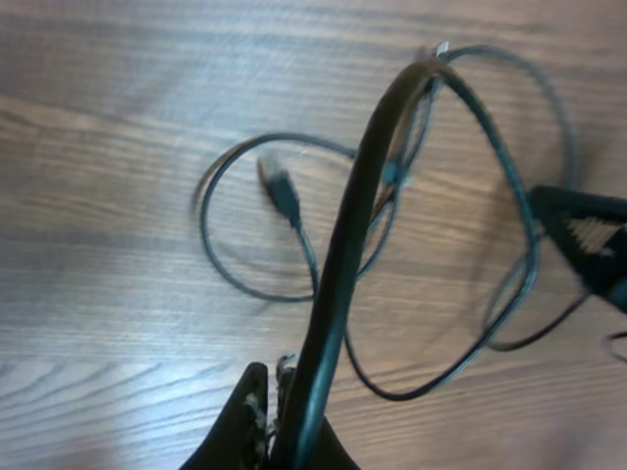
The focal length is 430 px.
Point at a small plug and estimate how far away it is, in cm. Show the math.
Position in the image: (276, 182)
Endpoints: (264, 156), (299, 226)
Size in the image = sqrt((299 - 264)**2 + (226 - 156)**2) = 78 px
True size ~ 5.4 cm
Depth = focal length * true size / size in the image = 430 * 5.4 / 78 = 29.8 cm
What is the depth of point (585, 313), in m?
0.423
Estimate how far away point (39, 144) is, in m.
0.234
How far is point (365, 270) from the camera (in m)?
0.325
